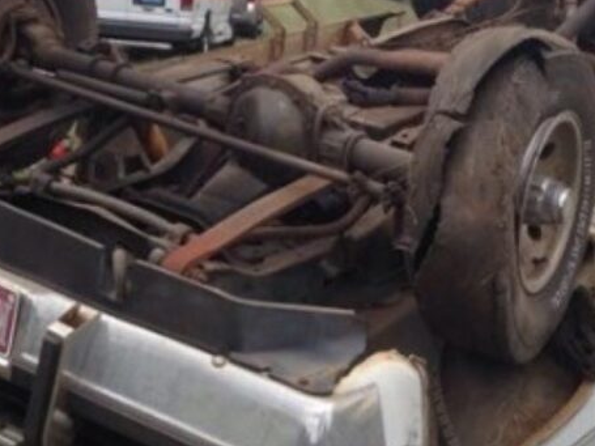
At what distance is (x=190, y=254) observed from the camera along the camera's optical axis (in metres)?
2.63

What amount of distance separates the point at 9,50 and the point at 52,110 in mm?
227

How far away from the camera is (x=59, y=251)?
2442mm

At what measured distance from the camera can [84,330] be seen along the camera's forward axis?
2316 millimetres

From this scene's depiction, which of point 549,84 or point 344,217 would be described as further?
point 344,217

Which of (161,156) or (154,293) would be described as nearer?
(154,293)

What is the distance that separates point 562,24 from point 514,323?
248 cm

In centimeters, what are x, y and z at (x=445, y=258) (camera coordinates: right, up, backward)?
(28, -7, -237)

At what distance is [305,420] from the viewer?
2.10 meters

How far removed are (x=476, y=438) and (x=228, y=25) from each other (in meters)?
16.1

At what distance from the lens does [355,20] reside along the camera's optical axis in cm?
474

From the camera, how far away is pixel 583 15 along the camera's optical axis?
186 inches

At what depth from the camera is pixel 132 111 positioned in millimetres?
3219

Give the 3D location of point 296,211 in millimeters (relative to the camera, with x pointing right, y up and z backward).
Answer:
(-3, 31, -3300)

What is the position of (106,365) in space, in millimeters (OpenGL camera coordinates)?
(-346, -259, -2306)

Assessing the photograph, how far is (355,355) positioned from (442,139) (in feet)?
1.44

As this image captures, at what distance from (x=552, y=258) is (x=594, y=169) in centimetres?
25

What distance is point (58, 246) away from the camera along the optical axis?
8.02 feet

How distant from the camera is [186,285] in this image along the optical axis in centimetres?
226

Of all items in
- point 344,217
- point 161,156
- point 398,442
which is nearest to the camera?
point 398,442

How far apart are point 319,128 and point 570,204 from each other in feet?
2.29

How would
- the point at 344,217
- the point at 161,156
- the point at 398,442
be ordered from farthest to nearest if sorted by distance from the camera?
the point at 161,156
the point at 344,217
the point at 398,442
